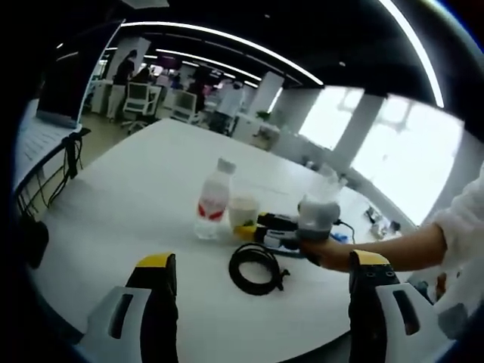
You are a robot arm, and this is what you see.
Operator: For my lab report, what is the width of the bottle located at column 215, row 190?
[1] 8.0 inches
[2] 4.0 inches
[3] 16.0 inches
[4] 2.0 inches
Robot: 4
Operator: How far away does the white paper cup located at column 243, row 207 sit from the point where this was shot?
[1] 25.4 inches
[2] 51.0 inches
[3] 12.6 inches
Robot: 3
